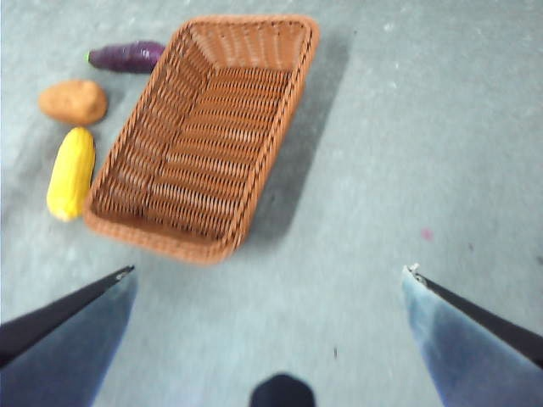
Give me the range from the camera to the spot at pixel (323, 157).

~16.5 in

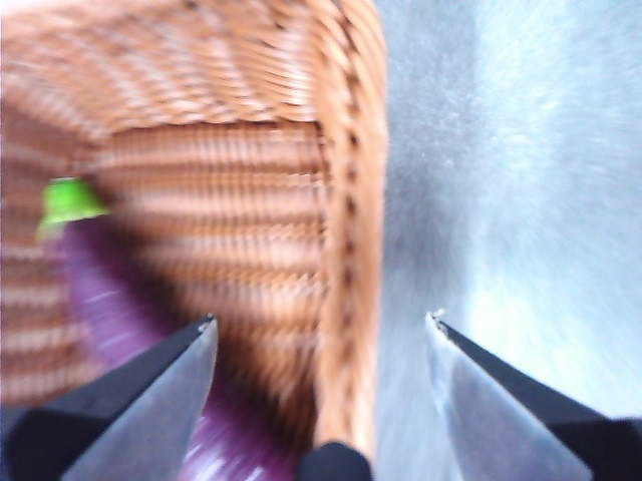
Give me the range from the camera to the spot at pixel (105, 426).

~2.9 in

